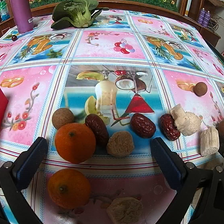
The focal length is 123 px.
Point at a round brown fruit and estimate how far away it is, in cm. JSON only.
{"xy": [62, 115], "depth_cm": 10.8}
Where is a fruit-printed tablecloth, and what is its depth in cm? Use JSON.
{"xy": [106, 48], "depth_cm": 20.9}
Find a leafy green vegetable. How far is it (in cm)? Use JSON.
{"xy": [78, 14], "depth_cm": 23.8}
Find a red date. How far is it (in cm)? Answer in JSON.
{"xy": [97, 128], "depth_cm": 10.6}
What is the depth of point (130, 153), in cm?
9.8
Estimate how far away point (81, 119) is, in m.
0.13
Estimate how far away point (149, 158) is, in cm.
10.2
